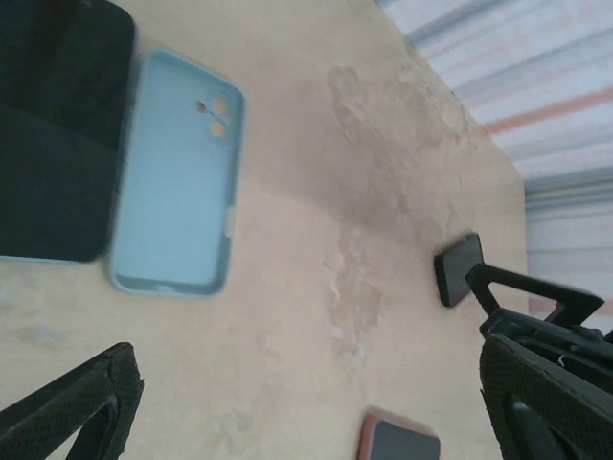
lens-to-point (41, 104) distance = 18.2 cm
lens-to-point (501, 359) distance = 8.0 cm
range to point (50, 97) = 18.4 cm
